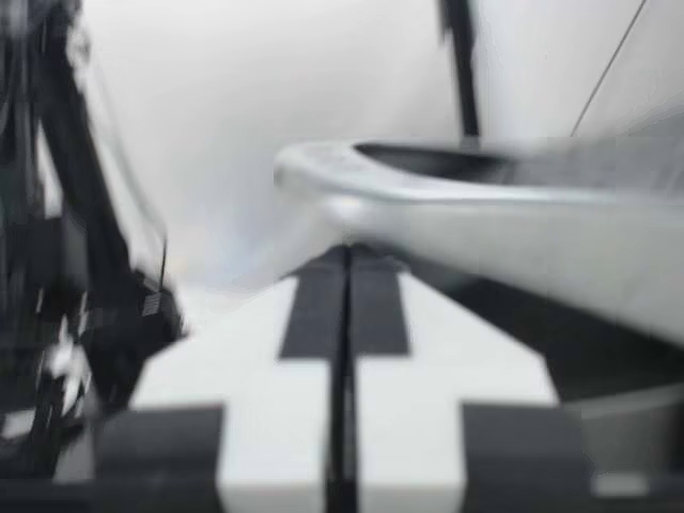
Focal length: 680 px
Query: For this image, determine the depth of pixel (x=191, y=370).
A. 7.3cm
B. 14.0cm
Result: A
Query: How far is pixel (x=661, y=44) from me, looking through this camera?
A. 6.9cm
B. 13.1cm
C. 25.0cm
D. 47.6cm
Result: D
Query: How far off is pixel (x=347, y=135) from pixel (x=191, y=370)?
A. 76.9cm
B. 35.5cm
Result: A
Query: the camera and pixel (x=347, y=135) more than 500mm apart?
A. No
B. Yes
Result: B
